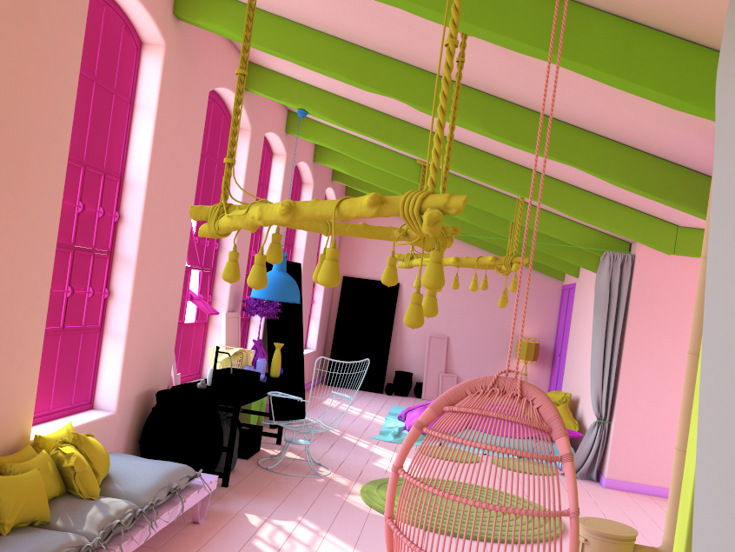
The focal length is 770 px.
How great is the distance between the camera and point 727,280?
144 centimetres

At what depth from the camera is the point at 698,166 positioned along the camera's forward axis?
5421 millimetres

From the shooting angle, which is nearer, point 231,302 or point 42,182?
point 42,182

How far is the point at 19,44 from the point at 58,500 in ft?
8.24

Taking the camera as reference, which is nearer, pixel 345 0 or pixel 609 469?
pixel 345 0

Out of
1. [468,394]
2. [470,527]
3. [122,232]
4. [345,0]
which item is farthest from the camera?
[470,527]

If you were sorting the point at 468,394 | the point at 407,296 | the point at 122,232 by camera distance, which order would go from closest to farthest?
the point at 468,394, the point at 122,232, the point at 407,296

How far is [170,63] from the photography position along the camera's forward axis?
20.0ft

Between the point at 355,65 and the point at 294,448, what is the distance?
15.5 ft

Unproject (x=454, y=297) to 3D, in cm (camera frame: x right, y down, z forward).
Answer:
(173, 43, 1537)

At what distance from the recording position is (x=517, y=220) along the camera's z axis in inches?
345

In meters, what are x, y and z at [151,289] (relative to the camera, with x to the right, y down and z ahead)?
(-1.78, 0.11, 6.29)

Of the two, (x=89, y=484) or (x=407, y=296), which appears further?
(x=407, y=296)

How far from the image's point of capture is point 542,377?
15124 millimetres

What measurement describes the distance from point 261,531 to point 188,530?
1.81 ft

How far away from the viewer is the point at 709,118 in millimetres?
3688

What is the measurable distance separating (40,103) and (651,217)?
560 cm

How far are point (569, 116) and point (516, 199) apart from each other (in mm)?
4215

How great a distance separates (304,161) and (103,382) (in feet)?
20.2

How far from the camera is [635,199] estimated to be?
282 inches

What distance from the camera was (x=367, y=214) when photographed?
3.27 m

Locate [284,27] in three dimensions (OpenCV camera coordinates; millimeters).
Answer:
(-636, -1898, 5921)

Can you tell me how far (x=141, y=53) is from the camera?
600cm
